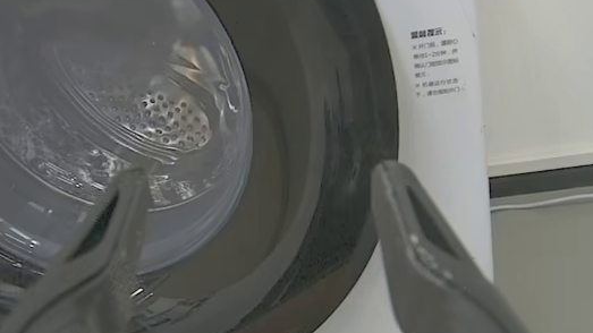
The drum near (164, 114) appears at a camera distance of 0.423 m.
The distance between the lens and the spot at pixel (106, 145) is 0.442 m.
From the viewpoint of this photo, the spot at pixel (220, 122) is 0.391 m away.
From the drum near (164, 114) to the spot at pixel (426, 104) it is 0.199 m.
